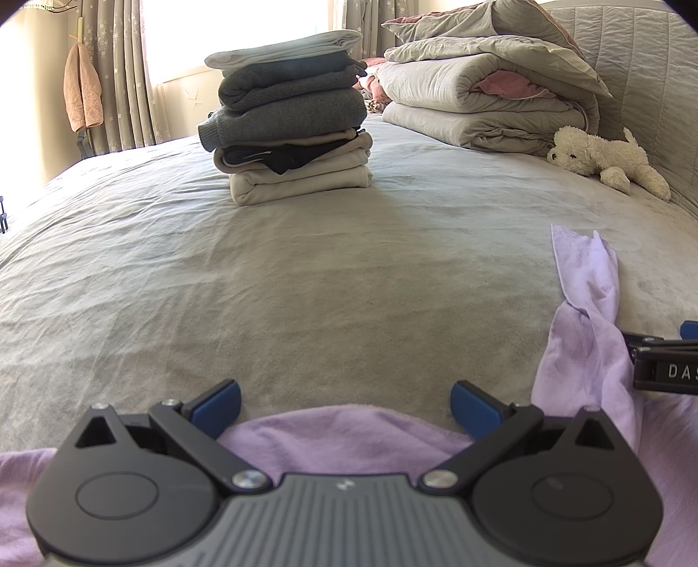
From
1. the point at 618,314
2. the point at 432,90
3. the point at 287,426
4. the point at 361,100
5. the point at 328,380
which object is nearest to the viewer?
the point at 287,426

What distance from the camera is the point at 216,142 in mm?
310

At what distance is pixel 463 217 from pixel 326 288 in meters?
0.181

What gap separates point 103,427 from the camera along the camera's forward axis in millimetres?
72

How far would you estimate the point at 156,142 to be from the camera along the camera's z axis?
1.824 metres

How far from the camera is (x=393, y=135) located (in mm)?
748

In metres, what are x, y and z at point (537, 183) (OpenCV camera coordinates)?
(0.306, -0.196, 0.425)

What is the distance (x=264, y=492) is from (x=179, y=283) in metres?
0.201

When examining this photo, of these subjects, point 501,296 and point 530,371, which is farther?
point 501,296

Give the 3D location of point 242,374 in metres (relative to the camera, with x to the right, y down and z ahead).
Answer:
(-0.049, 0.032, 0.151)

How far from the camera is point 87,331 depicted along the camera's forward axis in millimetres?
176

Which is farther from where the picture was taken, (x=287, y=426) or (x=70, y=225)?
(x=70, y=225)

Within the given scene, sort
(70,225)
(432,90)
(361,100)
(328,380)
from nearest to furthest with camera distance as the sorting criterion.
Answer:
(328,380) → (361,100) → (70,225) → (432,90)

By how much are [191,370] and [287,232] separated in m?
0.163

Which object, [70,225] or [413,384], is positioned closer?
[413,384]

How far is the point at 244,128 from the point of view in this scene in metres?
0.309

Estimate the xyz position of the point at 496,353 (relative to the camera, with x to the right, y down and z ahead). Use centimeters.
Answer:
(8.0, 2.4, 15.7)

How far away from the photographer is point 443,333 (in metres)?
0.171

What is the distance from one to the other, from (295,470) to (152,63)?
8.624 ft

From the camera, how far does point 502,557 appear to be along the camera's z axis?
0.126 feet

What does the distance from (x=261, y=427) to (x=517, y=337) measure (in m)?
0.141

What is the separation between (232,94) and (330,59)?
0.120m

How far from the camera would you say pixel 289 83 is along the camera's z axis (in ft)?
1.006
